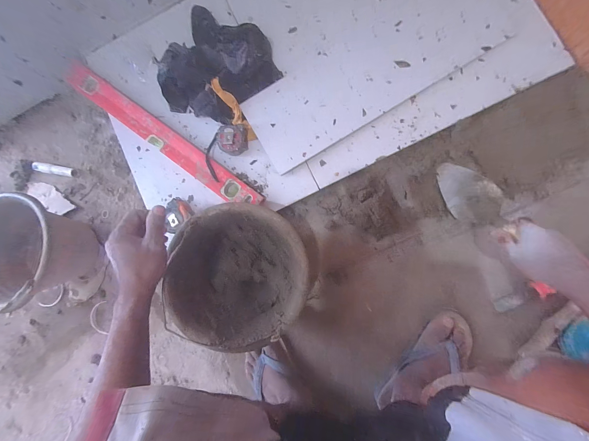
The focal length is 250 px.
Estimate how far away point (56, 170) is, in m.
0.704
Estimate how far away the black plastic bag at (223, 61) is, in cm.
59.1
